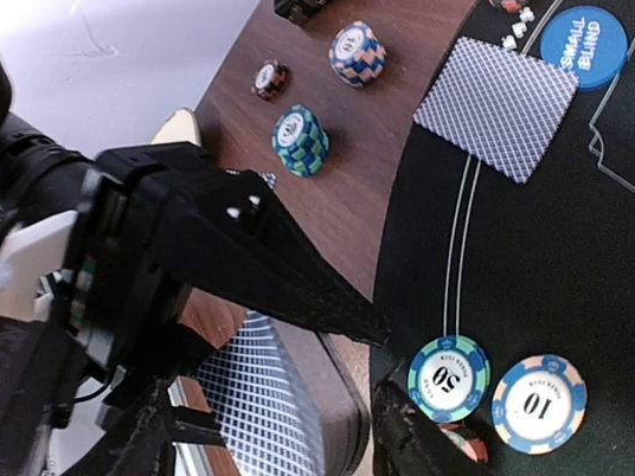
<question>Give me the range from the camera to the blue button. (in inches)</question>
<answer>approx. 6 inches</answer>
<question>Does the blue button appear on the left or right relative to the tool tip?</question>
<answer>right</answer>
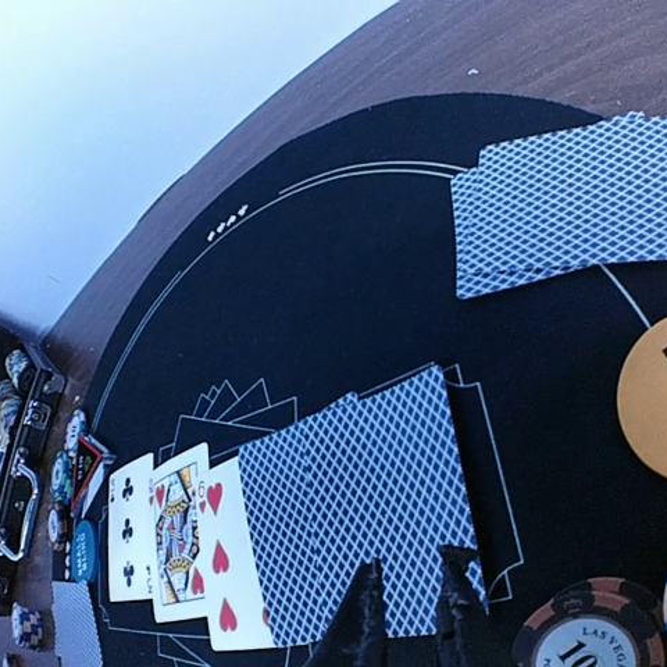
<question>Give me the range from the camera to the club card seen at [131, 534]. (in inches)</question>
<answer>approx. 9 inches</answer>
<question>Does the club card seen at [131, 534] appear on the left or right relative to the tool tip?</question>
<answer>left</answer>
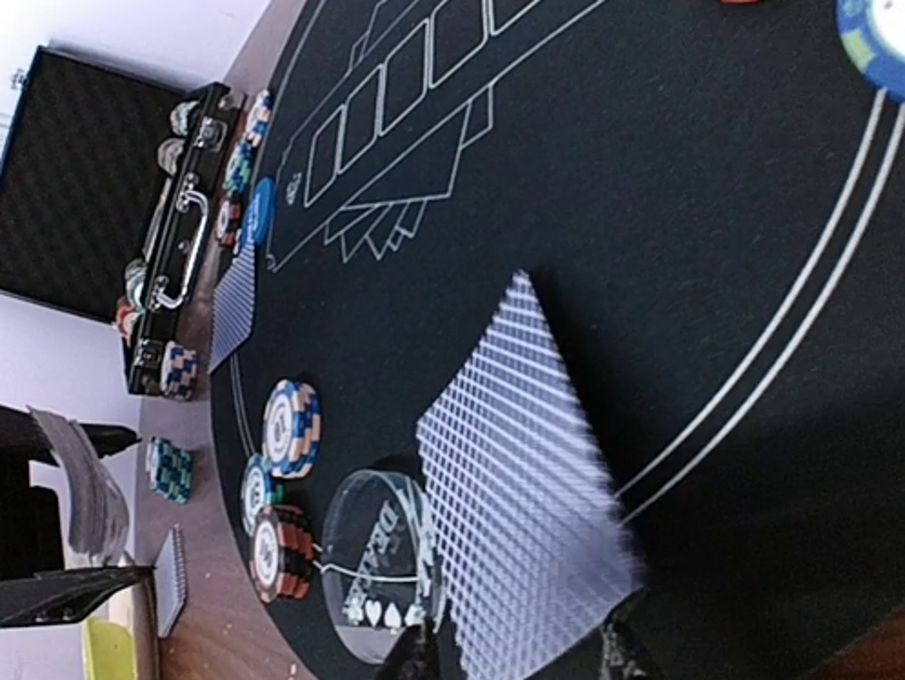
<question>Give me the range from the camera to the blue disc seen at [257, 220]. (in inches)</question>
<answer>approx. 14 inches</answer>
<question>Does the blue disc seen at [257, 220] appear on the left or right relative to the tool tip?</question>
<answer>left</answer>
